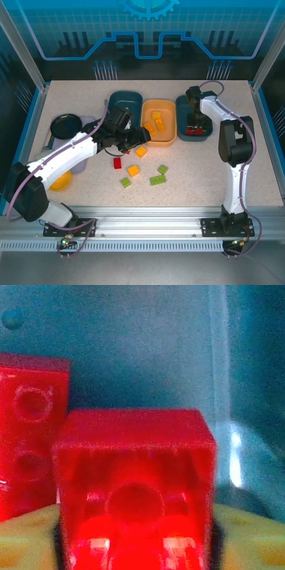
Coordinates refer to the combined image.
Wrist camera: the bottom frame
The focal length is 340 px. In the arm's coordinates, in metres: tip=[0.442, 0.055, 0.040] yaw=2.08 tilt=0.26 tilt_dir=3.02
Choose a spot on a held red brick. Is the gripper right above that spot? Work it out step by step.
Held red brick: pixel (133, 487)
Spot straight below the gripper: (137, 520)
Offset right in the image ≈ -0.004 m
Offset up in the image ≈ 0.022 m
Image right, in the arm's axes = (cos(yaw), sin(yaw)) = (cos(2.08), sin(2.08)) = (-0.487, 0.873)
Image up, in the arm's axes = (-sin(yaw), cos(yaw)) = (-0.873, -0.487)
Move = offset right · image right + offset up · image up = -0.004 · (-0.487, 0.873) + 0.022 · (-0.873, -0.487) = (-0.017, -0.014) m
Goal = tip + move = (0.442, 0.055) + (-0.017, -0.014) = (0.425, 0.041) m
Length of the move = √((-0.017)² + (-0.014)²) = 0.022 m
Lined up (within 0.02 m)? 0.022 ≥ 0.02, so no
